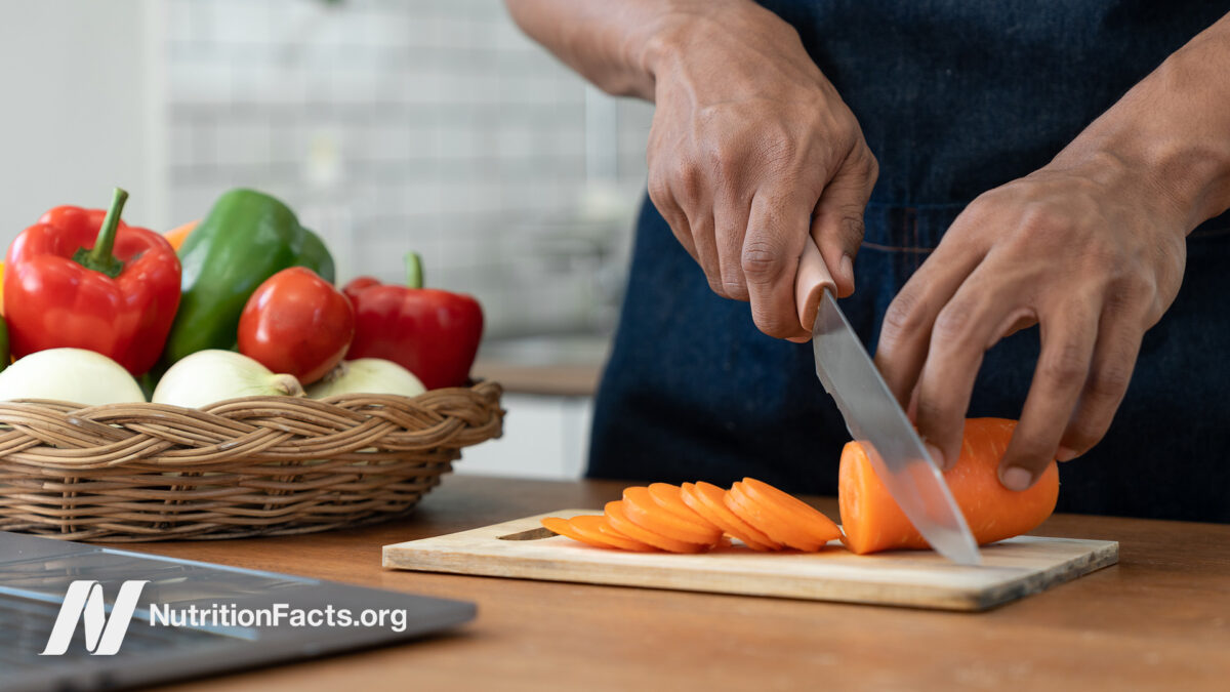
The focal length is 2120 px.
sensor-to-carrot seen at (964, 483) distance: 977 mm.
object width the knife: 24 mm.
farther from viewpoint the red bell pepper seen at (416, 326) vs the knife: The red bell pepper.
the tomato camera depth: 1088 mm.
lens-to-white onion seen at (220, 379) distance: 1058 mm.
